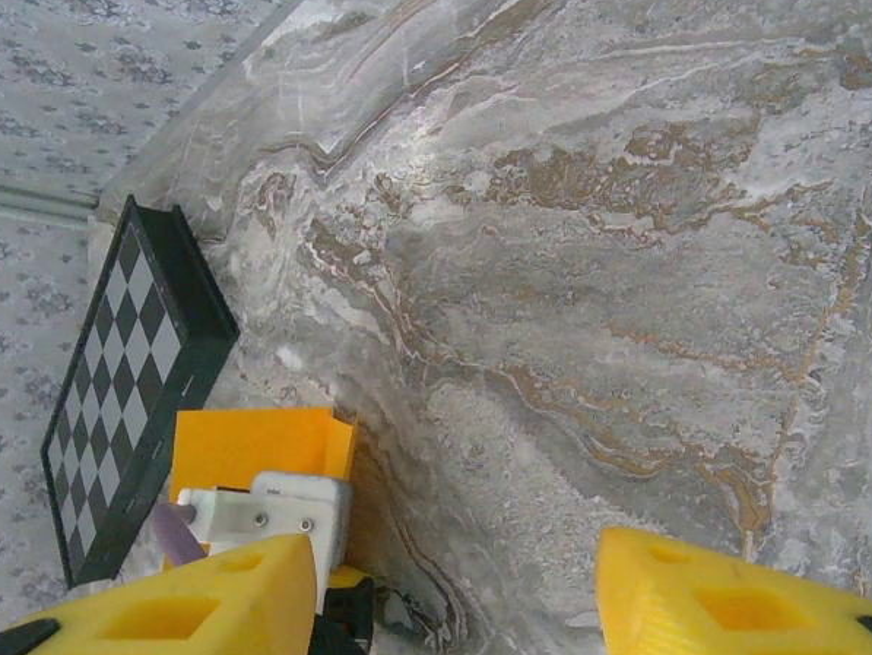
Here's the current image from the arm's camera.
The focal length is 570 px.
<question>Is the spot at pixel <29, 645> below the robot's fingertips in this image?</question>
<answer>yes</answer>
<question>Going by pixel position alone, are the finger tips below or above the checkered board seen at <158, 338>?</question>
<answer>below</answer>
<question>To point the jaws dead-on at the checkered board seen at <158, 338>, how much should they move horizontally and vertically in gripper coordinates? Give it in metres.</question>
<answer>left by 0.230 m, down by 0.115 m</answer>
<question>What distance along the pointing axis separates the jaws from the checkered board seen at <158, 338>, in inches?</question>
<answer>about 13.3 in</answer>
